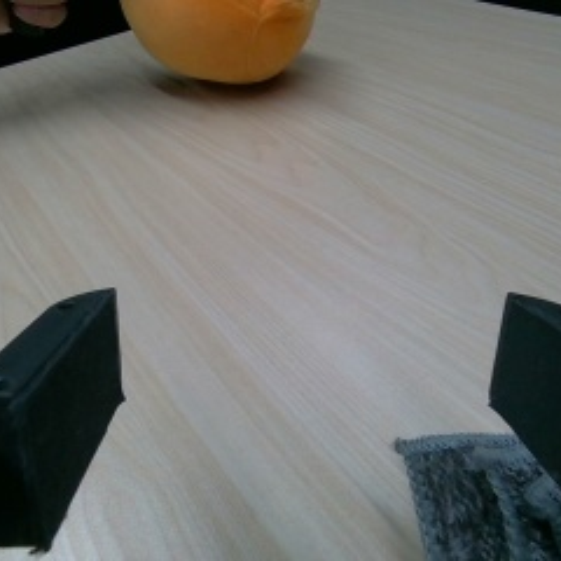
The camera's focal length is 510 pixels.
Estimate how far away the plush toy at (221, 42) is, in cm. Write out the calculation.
Physical size ≈ 12.7 cm
Edge pixels: (141, 42), (305, 42)
Size in pixels = 305 − 141 = 164 px
Depth = focal length × physical size / size in pixels = 510 × 12.7 / 164 = 39.5 cm
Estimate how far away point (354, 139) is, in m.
0.335
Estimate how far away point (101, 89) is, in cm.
44.4
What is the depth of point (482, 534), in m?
0.131
